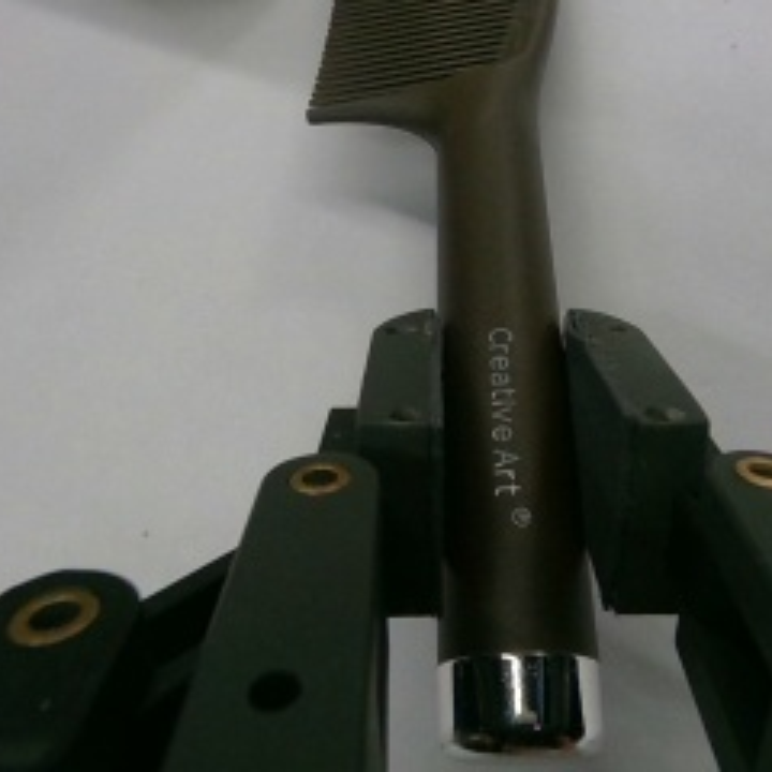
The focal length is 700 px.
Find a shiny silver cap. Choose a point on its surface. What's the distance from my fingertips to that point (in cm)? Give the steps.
Where the fingertips would meet: pixel (507, 426), depth ≈ 11.2 cm
Shiny silver cap: pixel (516, 699), depth ≈ 7.1 cm
Forward = object depth - fingertip depth = 7.1 - 11.2 = -4.1 cm
Right of the fingertips ≈ -0.2 cm
Down from the fingertips ≈ 2.5 cm
Straight-line distance = √(forward² + right² + down²) = √((-4.1)² + (-0.2)² + 2.5²) = 4.8 cm
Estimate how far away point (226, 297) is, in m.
0.155
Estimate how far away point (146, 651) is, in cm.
6.1
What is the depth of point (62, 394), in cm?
15.4
